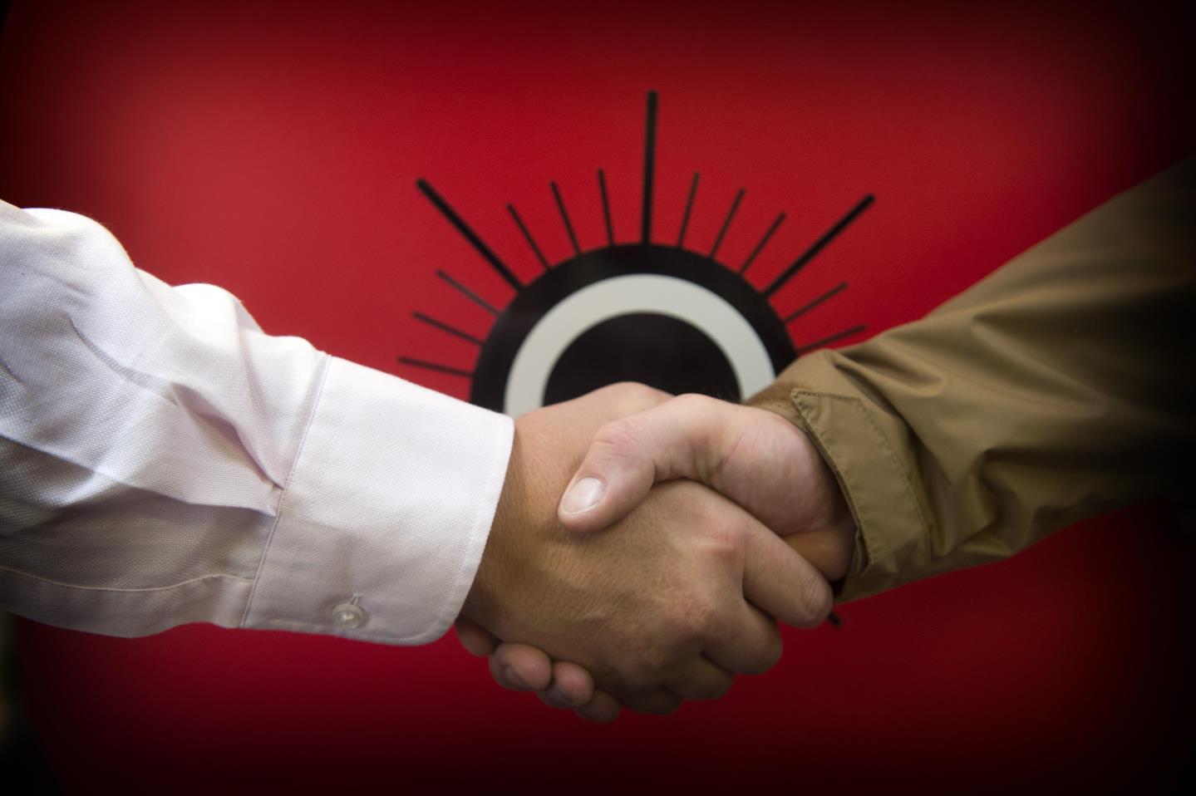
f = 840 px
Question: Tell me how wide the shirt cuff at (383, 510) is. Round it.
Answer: 4 inches

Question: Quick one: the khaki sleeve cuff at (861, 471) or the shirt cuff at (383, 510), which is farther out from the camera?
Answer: The khaki sleeve cuff

